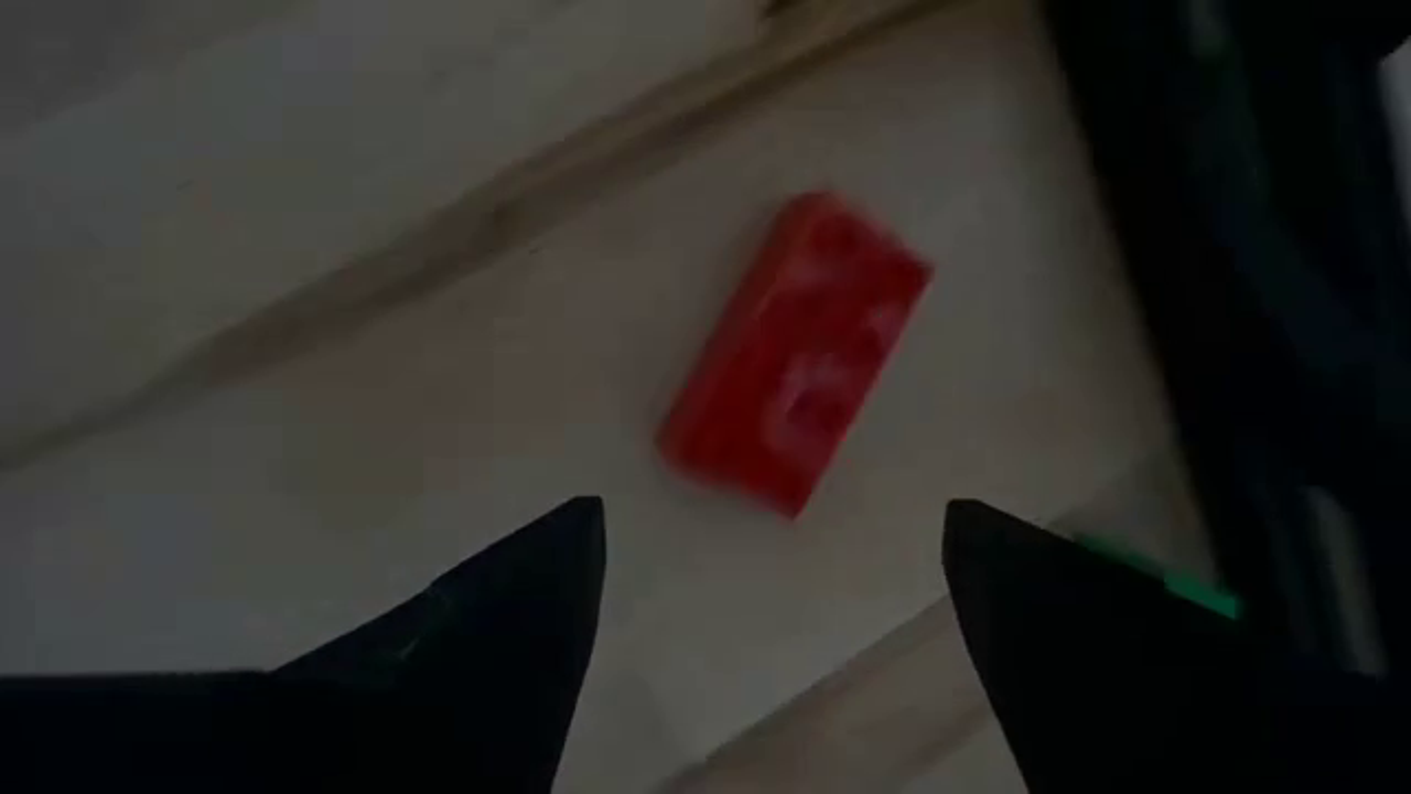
Longest visible extent of the red brick in mm? Just the number. 64
Would a 20 mm slot accommodate the red brick widthwise? No
